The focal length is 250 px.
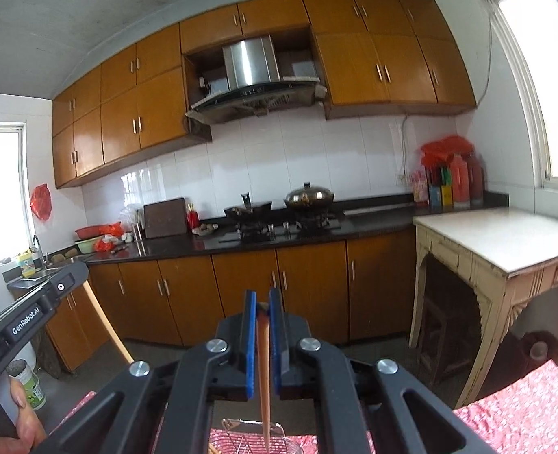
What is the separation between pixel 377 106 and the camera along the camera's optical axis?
1328 millimetres

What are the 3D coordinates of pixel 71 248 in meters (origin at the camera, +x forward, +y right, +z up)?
(1.731, -1.929, -0.186)

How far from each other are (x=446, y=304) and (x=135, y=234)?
2.196 meters

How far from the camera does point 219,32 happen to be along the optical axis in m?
1.242

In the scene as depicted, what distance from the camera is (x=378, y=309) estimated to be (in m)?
1.289

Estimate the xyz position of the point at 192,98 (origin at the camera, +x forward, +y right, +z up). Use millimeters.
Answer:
(1435, -563, 864)

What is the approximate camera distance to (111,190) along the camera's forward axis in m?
1.927

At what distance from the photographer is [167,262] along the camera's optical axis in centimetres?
136.3

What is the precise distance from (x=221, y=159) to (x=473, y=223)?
5.402 ft

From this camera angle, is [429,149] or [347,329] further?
[429,149]

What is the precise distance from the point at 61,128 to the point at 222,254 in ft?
6.475

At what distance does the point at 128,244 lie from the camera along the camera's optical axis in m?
1.812

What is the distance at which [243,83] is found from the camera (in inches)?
53.41

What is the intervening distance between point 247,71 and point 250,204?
0.848 meters

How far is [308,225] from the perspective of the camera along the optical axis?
1.451 meters

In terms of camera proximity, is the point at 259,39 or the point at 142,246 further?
the point at 142,246

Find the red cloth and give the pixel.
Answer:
(515, 418)
